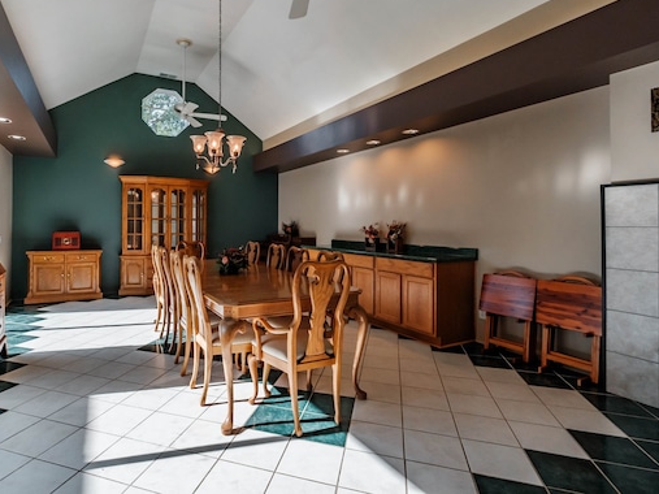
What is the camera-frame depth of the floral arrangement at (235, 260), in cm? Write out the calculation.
Edges: (218, 261), (247, 261)
Real size across the line of sight ≈ 28.5 cm
Size in the image = 247 - 218 = 29 px
Focal length ≈ 400 px
Distance = focal length * real size / size in the image = 400 * 28.5 / 29 = 393.1 cm
